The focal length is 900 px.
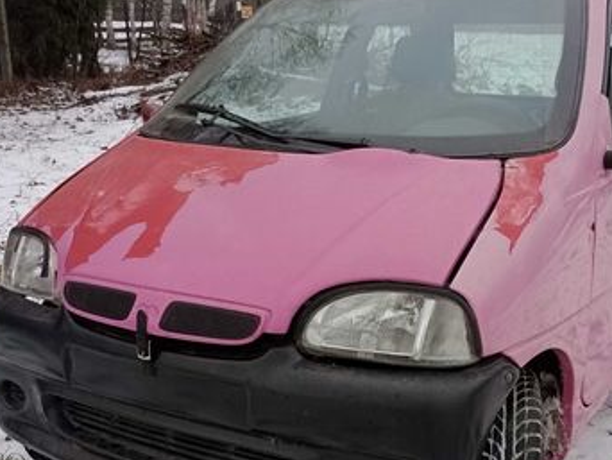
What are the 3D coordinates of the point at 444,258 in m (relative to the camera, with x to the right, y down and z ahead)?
(0.33, 0.07, 2.11)

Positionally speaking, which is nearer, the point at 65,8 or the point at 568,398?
the point at 568,398

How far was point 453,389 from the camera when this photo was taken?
1.99 meters

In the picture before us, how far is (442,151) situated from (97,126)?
9969 mm

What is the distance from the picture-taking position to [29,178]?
28.1ft

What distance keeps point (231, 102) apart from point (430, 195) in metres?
1.08

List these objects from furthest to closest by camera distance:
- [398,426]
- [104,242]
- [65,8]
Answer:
[65,8], [104,242], [398,426]

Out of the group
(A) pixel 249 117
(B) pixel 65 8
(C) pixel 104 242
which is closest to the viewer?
(C) pixel 104 242

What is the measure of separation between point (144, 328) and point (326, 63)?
4.70ft

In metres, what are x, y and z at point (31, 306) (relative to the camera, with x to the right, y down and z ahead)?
(-0.75, 0.21, 2.53)

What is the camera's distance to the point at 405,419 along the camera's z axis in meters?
1.96

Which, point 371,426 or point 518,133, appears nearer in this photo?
point 371,426

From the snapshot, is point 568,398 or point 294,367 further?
point 568,398

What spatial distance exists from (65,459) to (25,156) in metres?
7.83

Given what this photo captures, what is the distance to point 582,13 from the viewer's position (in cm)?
293

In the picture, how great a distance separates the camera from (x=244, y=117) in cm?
301

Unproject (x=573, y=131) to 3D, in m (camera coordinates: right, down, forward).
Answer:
(0.78, -0.29, 2.59)

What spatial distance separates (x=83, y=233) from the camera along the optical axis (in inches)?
99.0

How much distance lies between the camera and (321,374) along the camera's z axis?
2.04 meters

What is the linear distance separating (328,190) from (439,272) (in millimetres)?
460

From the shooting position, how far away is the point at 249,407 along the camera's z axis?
2.08m

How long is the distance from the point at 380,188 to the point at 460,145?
0.36m

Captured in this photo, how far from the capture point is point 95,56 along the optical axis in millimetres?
19453
